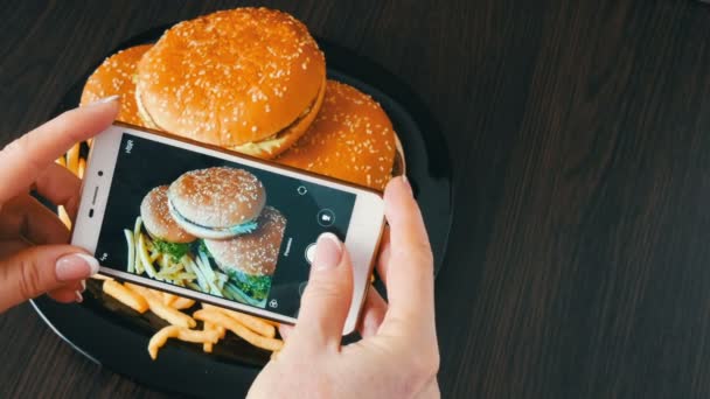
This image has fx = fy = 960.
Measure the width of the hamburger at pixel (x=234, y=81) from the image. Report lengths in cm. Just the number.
10

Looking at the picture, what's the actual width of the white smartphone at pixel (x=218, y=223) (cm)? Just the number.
7

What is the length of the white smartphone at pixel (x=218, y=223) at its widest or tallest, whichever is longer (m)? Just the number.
0.15

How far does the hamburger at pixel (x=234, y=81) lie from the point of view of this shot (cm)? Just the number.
52

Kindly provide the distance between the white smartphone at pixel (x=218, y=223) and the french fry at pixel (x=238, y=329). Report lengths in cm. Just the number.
8

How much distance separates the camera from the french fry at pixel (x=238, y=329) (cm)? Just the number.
52

